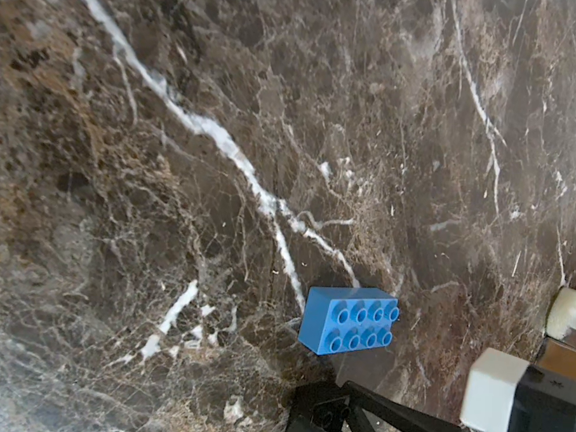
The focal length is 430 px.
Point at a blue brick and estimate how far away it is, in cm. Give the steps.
Pixel: (346, 316)
Edges: (348, 350), (349, 288)
Size in the image = √((349 − 348)² + (350 − 288)²) = 62 px
Real size ≈ 3.4 cm
Depth = focal length × real size ÷ size in the image = 430 × 3.4 ÷ 62 = 23.6 cm
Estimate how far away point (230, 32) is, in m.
0.182
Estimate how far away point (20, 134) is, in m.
0.144
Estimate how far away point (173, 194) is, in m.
0.184
